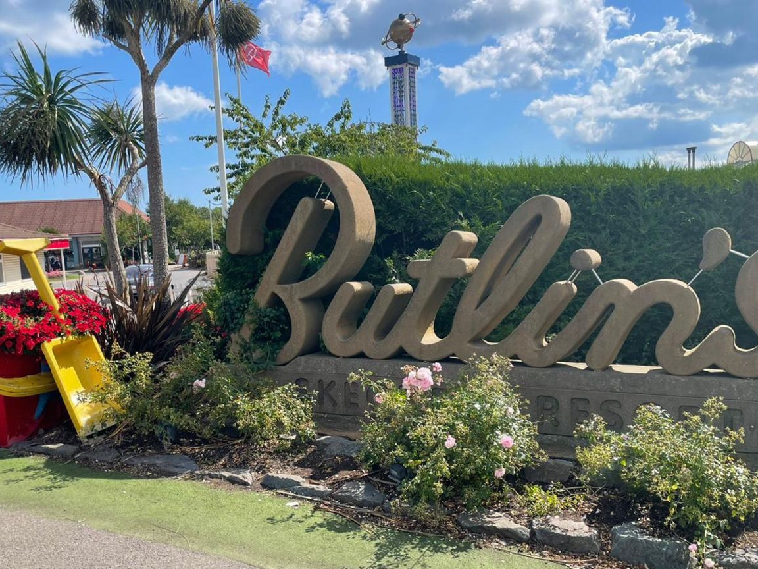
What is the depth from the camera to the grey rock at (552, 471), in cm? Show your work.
Opposite edges: (524, 471), (573, 471)
Actual size across the view ≈ 34.2 cm
Apparent size = 573 − 524 = 49 px
Focal length ≈ 650 px
Distance = focal length × actual size / apparent size = 650 × 34.2 / 49 = 453.7 cm
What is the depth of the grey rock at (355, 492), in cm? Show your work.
Opposite edges: (333, 491), (384, 502)
Actual size across the view ≈ 35.3 cm
Apparent size = √((384 − 333)² + (502 − 491)²) = 52 px
Distance = focal length × actual size / apparent size = 650 × 35.3 / 52 = 441.2 cm
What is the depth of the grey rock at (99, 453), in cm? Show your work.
Opposite edges: (81, 453), (118, 458)
Actual size across the view ≈ 31.4 cm
Apparent size = √((118 − 81)² + (458 − 453)²) = 37 px
Distance = focal length × actual size / apparent size = 650 × 31.4 / 37 = 551.6 cm
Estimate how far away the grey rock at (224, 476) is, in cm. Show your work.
Opposite edges: (201, 473), (254, 478)
Actual size across the view ≈ 39.8 cm
Apparent size = √((254 − 201)² + (478 − 473)²) = 53 px
Distance = focal length × actual size / apparent size = 650 × 39.8 / 53 = 488.1 cm
